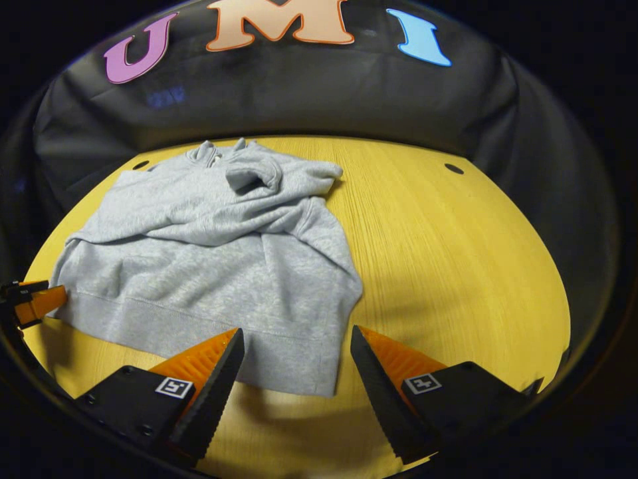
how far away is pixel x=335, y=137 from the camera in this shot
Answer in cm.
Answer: Pixel x=335, y=137 appears at a camera distance of 54.2 cm.
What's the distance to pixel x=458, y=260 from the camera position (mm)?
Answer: The z-distance from the camera to pixel x=458, y=260 is 235 mm.
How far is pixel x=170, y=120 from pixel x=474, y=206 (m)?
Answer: distance from pixel x=170, y=120 to pixel x=474, y=206 is roughly 0.825 m
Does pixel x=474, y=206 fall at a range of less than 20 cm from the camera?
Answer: No
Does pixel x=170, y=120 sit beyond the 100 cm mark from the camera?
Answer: No
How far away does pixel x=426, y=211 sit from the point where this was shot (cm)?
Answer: In this image, the depth of pixel x=426, y=211 is roughly 30.6 cm.
